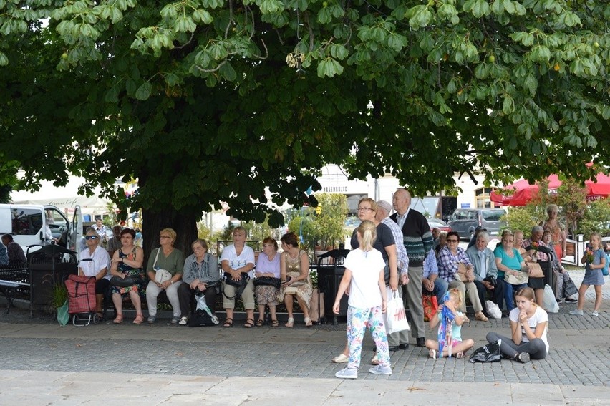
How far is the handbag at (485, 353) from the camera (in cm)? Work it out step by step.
Edges: (469, 359), (502, 355)
Actual span ≈ 35.4 cm
Span in the image = √((502 − 469)² + (359 − 355)²) = 33 px
Focal length ≈ 860 px
Depth = focal length × actual span ÷ span in the image = 860 × 35.4 ÷ 33 = 922.5 cm
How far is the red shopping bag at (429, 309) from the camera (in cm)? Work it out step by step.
Edges: (429, 294), (429, 321)
Actual span ≈ 36.9 cm
Span in the image = 321 − 294 = 27 px
Depth = focal length × actual span ÷ span in the image = 860 × 36.9 ÷ 27 = 1175.3 cm
